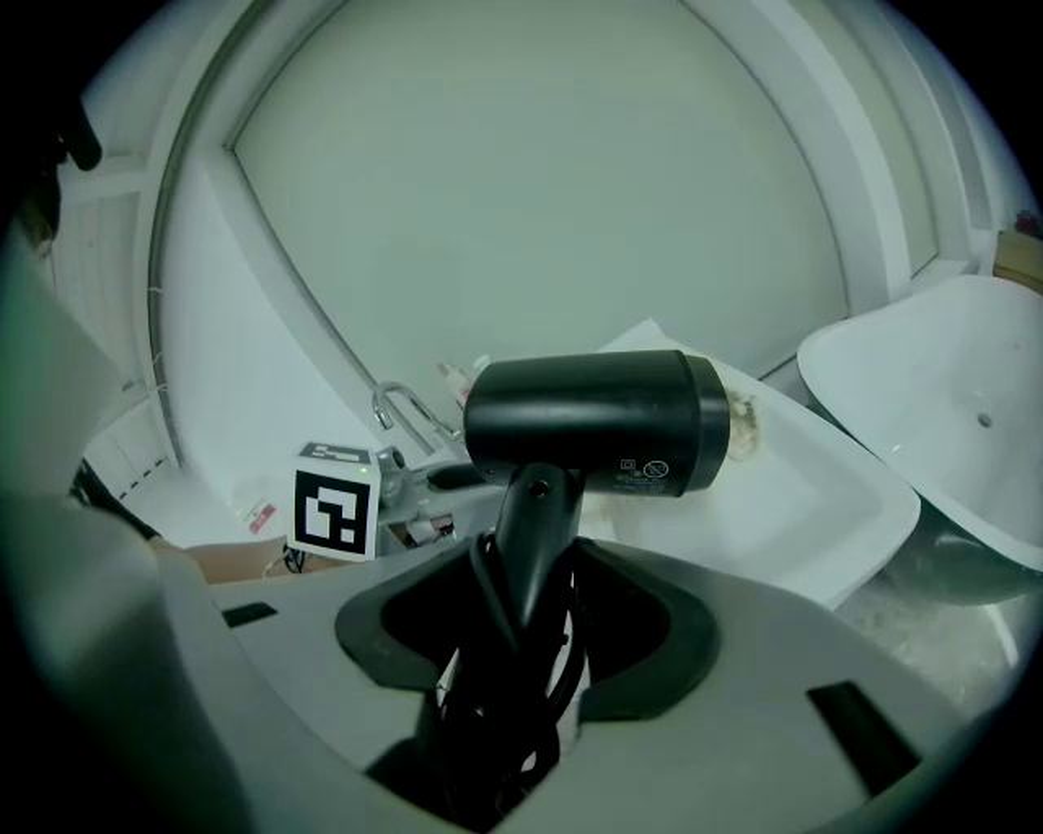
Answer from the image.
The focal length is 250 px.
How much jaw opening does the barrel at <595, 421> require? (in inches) 2.5 in
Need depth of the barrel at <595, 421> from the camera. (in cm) 10.2 cm
